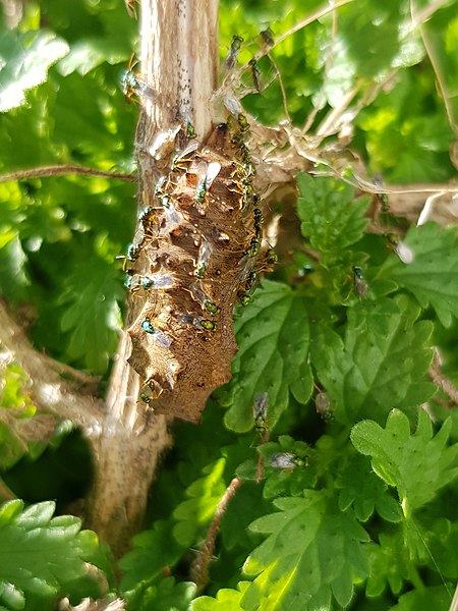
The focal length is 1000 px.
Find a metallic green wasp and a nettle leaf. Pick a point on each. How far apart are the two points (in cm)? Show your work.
Metallic green wasp: pixel (205, 181), depth ≈ 7.1 cm
Nettle leaf: pixel (270, 355), depth ≈ 8.6 cm
Gap in the image plane ≈ 1.4 cm
Depth gap = 8.6 − 7.1 = 1.5 cm
Straight-line distance = √(gap in the image plane² + depth gap²) = √(1.4² + 1.5²) = 2.1 cm
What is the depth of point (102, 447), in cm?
8.9
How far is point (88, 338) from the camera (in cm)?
9.3
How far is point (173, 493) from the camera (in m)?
0.09
